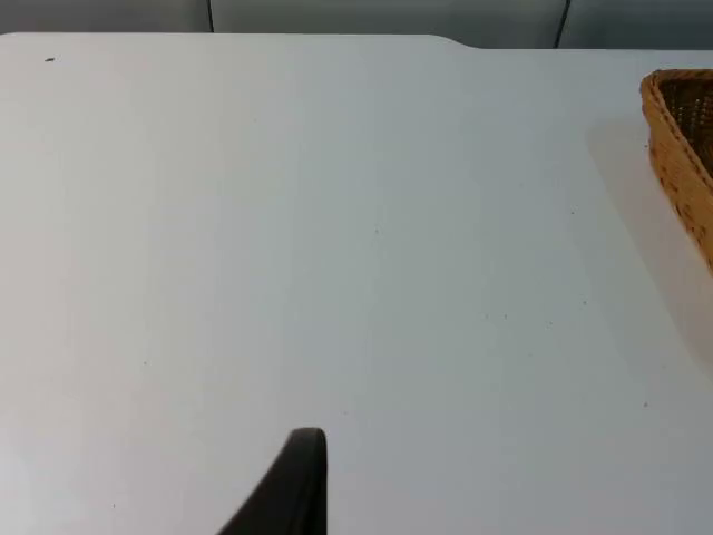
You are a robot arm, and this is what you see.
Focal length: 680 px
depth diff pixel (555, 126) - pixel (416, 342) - 17 cm
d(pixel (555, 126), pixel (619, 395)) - 29 cm
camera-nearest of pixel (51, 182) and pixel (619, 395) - pixel (619, 395)
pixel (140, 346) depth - 46 cm
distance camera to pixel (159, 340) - 46 cm
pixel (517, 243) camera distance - 54 cm
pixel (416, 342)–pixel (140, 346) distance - 19 cm
